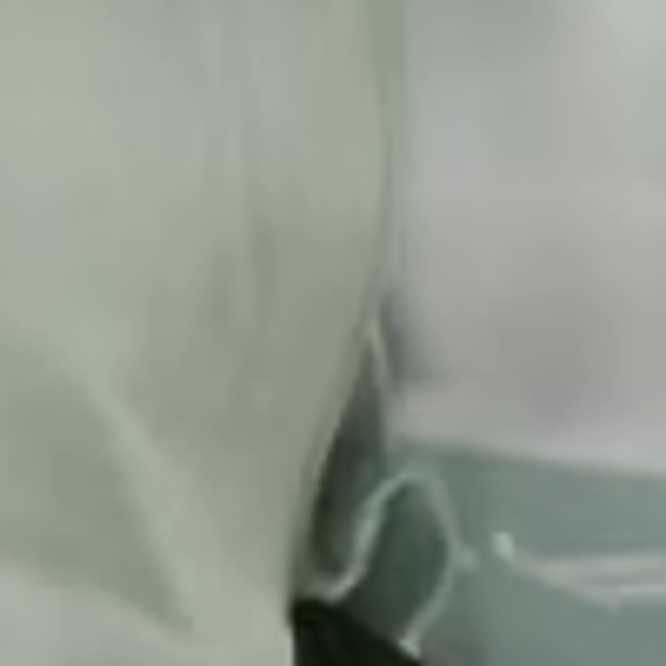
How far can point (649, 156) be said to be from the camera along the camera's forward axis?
0.173 m

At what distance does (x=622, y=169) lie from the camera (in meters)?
0.175

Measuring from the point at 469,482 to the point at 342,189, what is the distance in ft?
0.159

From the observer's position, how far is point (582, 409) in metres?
0.199

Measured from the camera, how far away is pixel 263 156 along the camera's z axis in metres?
0.188

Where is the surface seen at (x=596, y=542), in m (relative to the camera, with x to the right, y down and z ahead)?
(0.035, 0.028, 0.212)

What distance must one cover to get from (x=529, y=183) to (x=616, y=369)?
0.028 metres

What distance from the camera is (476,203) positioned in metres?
0.185

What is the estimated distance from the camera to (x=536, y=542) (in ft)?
0.706

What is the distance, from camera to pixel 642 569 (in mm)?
212

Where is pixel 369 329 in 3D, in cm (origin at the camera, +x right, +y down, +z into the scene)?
(0.5, 0.0, 20.1)

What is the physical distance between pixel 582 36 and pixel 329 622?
0.074 m

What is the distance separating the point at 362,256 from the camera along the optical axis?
0.634ft

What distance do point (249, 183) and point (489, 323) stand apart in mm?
35

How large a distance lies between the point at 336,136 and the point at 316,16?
16 millimetres

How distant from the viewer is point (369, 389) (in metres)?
0.208

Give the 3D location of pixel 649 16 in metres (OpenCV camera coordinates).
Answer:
(0.032, -0.032, 0.163)
